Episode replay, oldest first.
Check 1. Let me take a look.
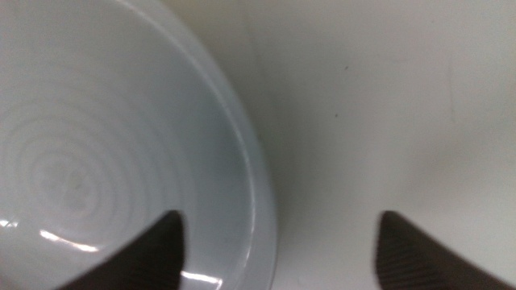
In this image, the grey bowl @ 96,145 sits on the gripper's left.
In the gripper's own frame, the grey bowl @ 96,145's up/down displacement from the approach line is 0.7 inches up.
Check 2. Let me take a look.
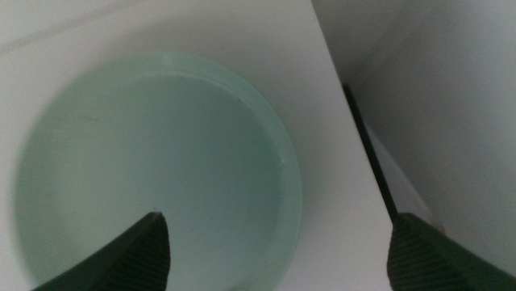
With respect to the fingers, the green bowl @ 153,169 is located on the left.
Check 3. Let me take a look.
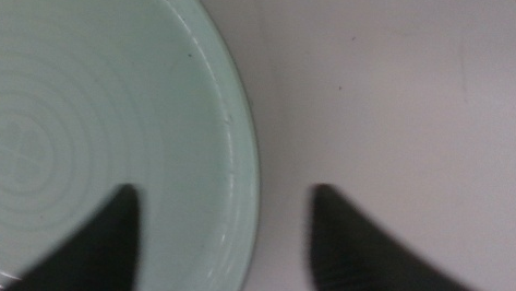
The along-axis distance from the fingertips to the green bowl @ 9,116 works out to 2.8 inches.
